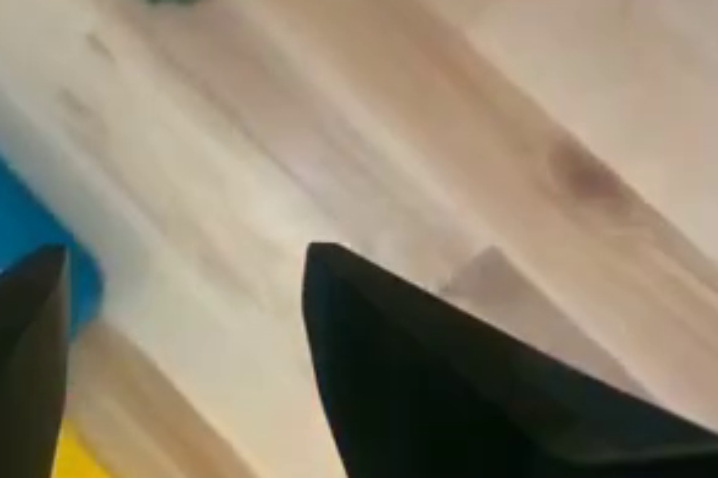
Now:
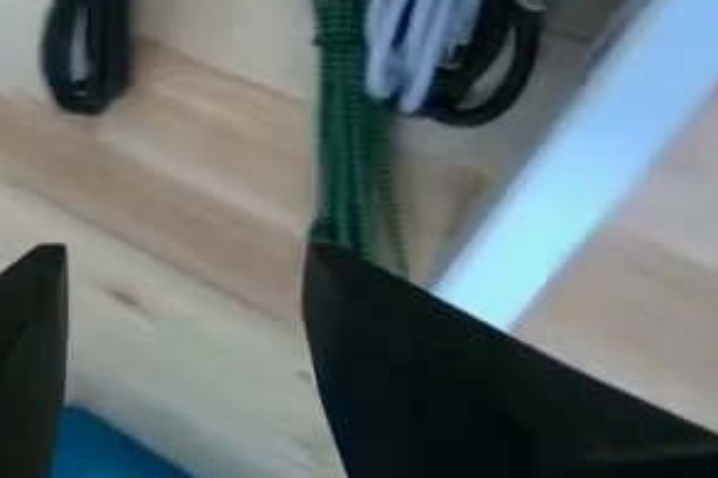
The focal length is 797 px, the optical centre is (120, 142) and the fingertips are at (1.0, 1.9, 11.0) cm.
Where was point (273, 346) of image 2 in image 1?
[71, 6]
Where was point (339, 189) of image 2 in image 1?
out of view
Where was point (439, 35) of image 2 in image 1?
out of view
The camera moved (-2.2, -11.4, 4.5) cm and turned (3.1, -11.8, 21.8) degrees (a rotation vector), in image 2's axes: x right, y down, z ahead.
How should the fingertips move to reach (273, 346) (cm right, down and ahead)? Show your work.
In image 1: (71, 6)
Lens distortion: small
Corrected for the turn = (71, 6) rotated by (-3.1, 11.8, -21.8) degrees = (193, 46)
Parallax in y = 46 - 346 = -300 px
Pixels from centre = 46 - 142 = -96 px
Depth = (focal length * move down - pixels from centre * move ahead) / parallax = (797 * (-11.4) - (-96) * 4.5) / (-300) = (-9085.8 - (-432)) / (-300) = -8653.8 / (-300) = 28.8 cm
Right of the camera = (x - centre x) * depth / focal length = (273 - 120) * 28.8 / 797 = 5.5 cm
Down from the camera = (y - centre y) * depth / focal length = (346 - 142) * 28.8 / 797 = 7.4 cm
Offset = (right, down, depth) - fingertips = (5.5, 7.4, 28.8) - (1.0, 1.9, 11.0) = (4.5, 5.5, 17.8) cm
Between the fingers? no
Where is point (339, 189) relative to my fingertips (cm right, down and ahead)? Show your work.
In image 1: out of view, so can't triangulate
Estimated depth: about 24.1 cm
Right of the camera = (x - centre x) * depth / focal length = (339 - 120) * 24.1 / 797 = 6.6 cm
Down from the camera = (y - centre y) * depth / focal length = (189 - 142) * 24.1 / 797 = 1.4 cm
Offset = (right, down, depth) - fingertips = (6.6, 1.4, 24.1) - (1.0, 1.9, 11.0) = (5.6, -0.5, 13.1) cm
Between the fingers? no
